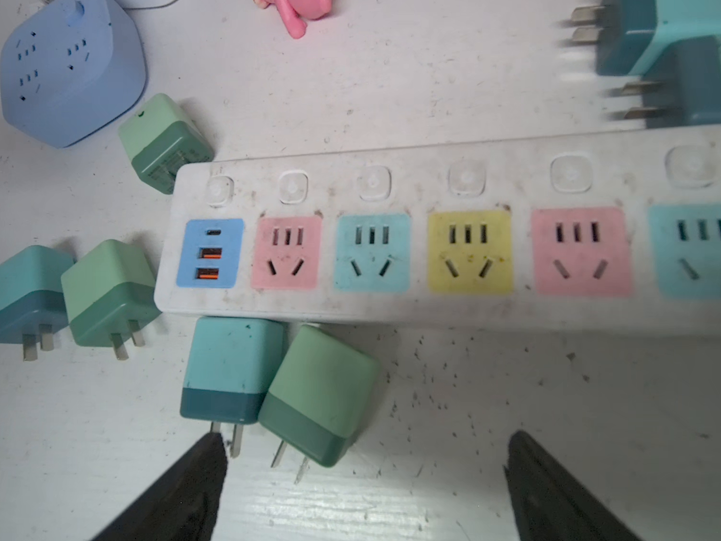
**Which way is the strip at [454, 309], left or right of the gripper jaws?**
Right.

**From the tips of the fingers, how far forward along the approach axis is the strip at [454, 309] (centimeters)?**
Approx. 4.9 cm.

